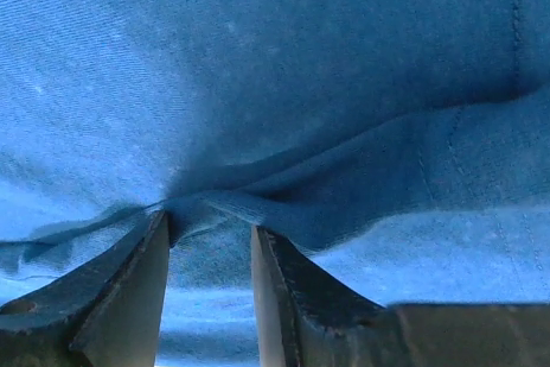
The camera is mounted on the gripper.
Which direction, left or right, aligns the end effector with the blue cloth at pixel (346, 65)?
right
